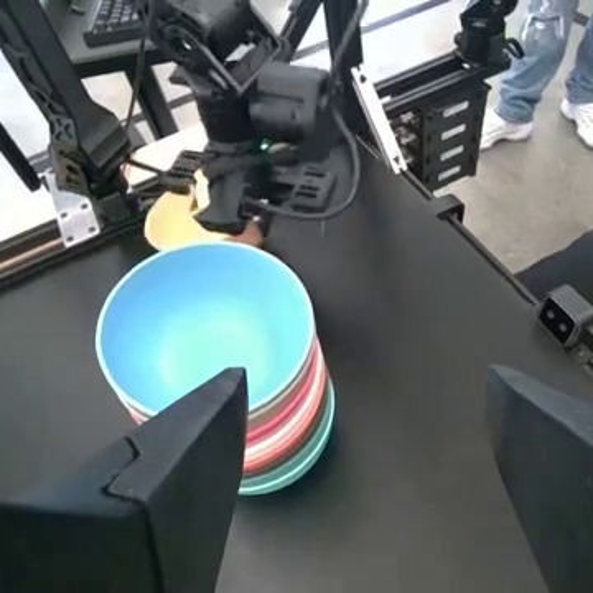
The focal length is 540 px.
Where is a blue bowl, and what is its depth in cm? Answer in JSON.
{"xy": [208, 310], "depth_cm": 42.8}
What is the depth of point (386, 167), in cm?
74.0
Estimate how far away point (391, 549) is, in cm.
45.0
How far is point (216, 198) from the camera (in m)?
0.502
